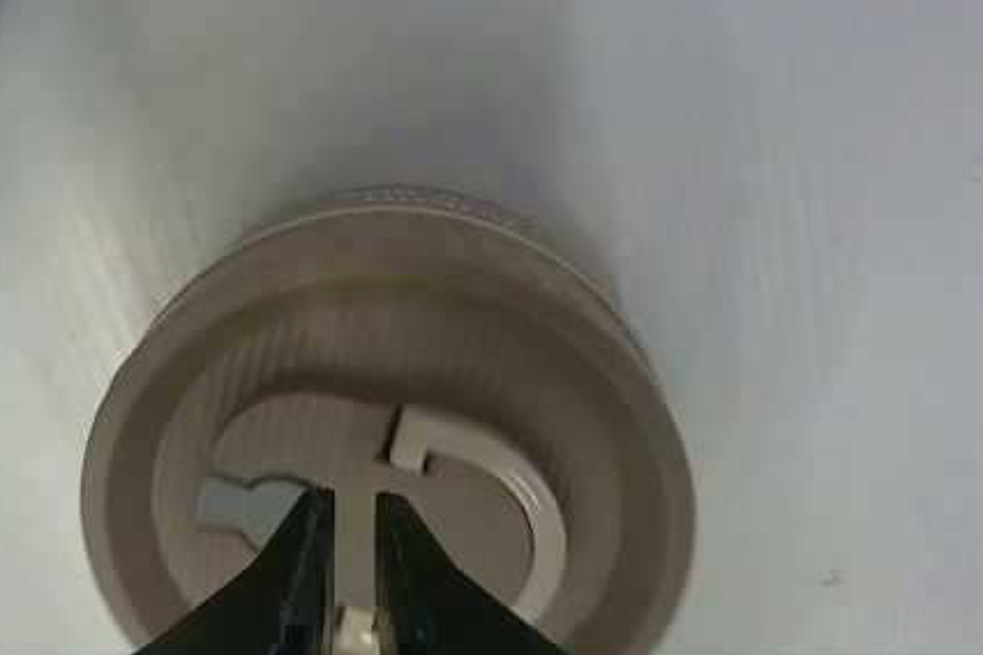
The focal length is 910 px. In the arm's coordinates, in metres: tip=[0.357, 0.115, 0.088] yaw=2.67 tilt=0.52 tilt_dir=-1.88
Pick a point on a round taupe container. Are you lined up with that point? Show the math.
Round taupe container: pixel (395, 340)
Spot straight below the gripper: (360, 472)
Error right in the picture ≈ 0.006 m
Error up in the picture ≈ 0.024 m
Picture right, in the arm's axes = (cos(yaw), sin(yaw)) = (cos(2.67), sin(2.67)) = (-0.891, 0.454)
Picture up, in the arm's axes = (-sin(yaw), cos(yaw)) = (-0.454, -0.891)
Move = error right × picture right + error up × picture up = 0.006 × (-0.891, 0.454) + 0.024 × (-0.454, -0.891) = (-0.016, -0.019) m
Goal = tip + move = (0.357, 0.115) + (-0.016, -0.019) = (0.341, 0.096) m
Distance to move = √((-0.016)² + (-0.019)²) = 0.025 m
Lined up (within 0.02 m)? 0.025 ≥ 0.02, so no
